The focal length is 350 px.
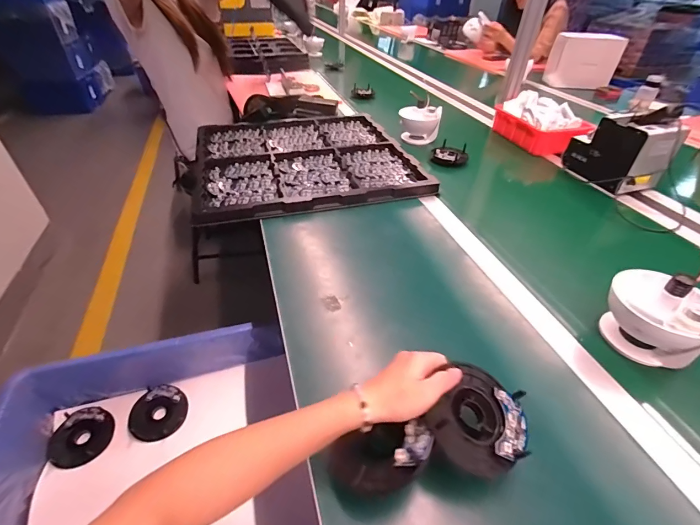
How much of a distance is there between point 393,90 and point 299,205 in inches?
76.52

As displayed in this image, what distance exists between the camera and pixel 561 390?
0.448 metres

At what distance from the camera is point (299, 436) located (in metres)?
0.308

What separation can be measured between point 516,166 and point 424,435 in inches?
39.36

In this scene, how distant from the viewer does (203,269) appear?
1.566 metres

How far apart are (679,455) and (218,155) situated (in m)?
0.994

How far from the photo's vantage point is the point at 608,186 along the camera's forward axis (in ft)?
2.631

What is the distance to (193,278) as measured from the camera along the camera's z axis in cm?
156.7

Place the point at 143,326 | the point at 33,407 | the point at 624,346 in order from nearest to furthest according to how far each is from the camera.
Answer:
the point at 624,346 < the point at 33,407 < the point at 143,326

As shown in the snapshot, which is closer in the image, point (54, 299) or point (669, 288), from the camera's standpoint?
point (669, 288)

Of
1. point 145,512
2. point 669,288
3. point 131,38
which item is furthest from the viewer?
point 131,38

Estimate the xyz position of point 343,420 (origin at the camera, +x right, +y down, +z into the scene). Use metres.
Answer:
(-0.006, 0.143, 0.313)

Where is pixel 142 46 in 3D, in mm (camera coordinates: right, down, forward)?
(-606, -630, 1009)

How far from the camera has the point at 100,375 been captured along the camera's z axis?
675 millimetres

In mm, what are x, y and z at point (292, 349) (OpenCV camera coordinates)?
(-123, 186, 739)

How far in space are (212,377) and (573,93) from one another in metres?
1.791

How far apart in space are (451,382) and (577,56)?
68.19 inches

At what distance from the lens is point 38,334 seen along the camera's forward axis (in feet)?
4.781

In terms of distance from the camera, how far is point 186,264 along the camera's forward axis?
5.232 ft

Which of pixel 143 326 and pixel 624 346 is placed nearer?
pixel 624 346

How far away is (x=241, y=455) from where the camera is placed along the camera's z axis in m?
0.298

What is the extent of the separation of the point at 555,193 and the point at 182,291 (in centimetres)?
148.2

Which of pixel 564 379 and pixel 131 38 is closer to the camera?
pixel 564 379
